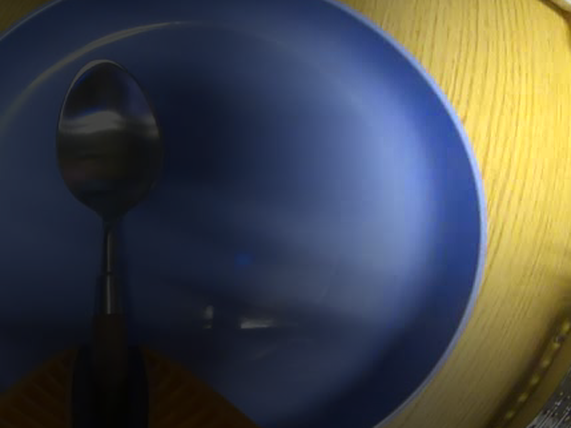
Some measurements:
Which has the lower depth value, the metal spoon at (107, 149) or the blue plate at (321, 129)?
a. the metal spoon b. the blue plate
a
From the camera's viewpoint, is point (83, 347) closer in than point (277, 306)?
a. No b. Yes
b
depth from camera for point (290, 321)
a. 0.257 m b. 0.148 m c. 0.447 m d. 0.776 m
b
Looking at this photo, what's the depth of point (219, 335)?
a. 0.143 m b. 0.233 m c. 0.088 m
a
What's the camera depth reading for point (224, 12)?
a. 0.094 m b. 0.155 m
b
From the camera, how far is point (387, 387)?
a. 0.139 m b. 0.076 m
a
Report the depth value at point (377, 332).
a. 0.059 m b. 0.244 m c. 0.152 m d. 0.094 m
c
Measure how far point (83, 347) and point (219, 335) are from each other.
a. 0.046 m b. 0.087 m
a
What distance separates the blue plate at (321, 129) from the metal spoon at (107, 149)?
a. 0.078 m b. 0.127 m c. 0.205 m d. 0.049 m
a
